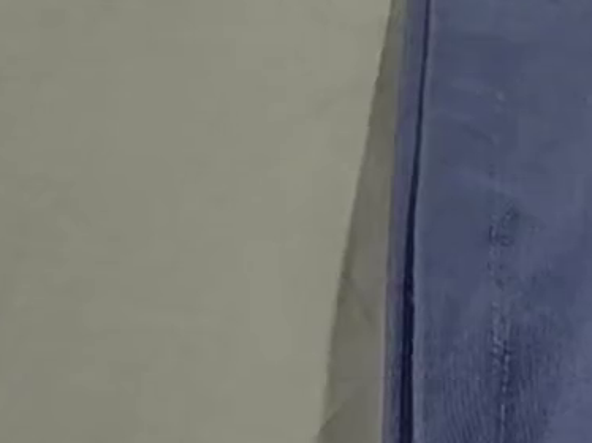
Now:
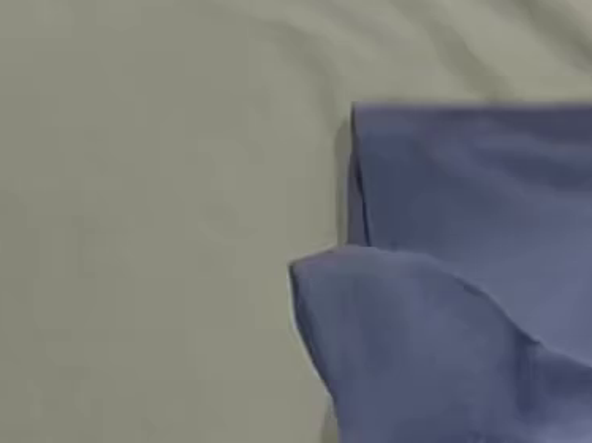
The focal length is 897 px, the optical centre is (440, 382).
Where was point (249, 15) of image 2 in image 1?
out of view
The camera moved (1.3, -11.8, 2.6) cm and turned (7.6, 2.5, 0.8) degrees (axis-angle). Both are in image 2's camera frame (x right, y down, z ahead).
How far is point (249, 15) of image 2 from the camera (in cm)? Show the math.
Same point in image 1: out of view, so can't triangulate
Depth ≈ 36.1 cm
